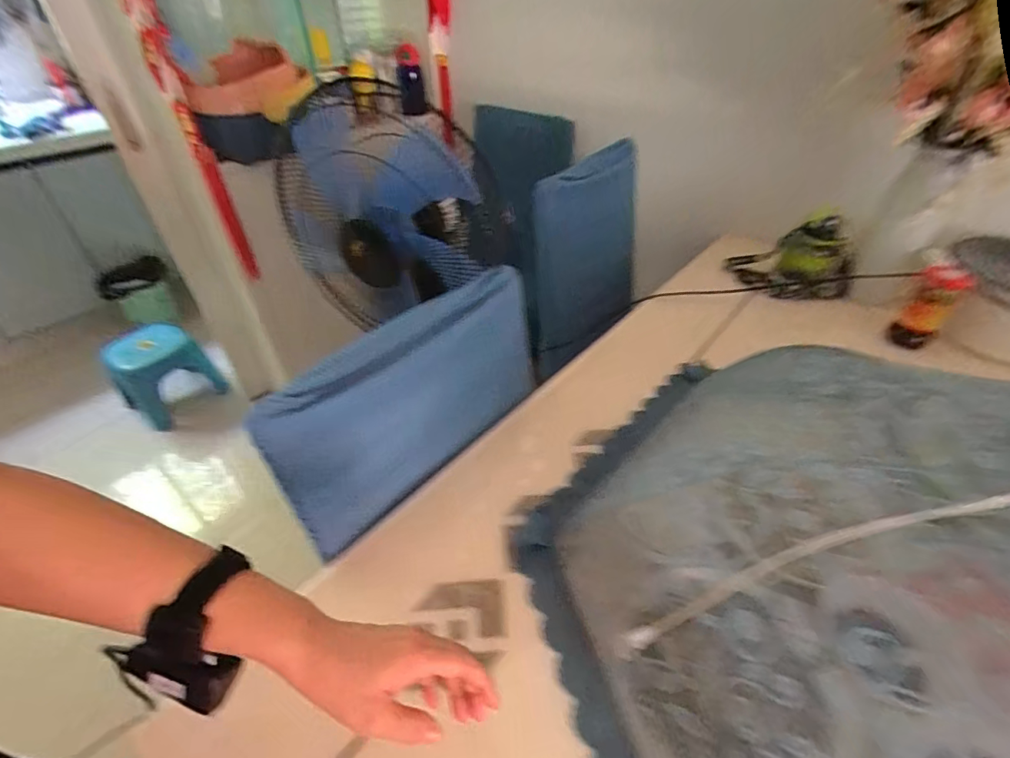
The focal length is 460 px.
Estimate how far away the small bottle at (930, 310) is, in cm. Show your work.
Edges: (957, 266), (896, 345)
True size ~ 17.1 cm
Size in pixels = sqrt((957 - 896)**2 + (345 - 266)**2) = 100 px
Depth = focal length * true size / size in pixels = 460 * 17.1 / 100 = 78.7 cm
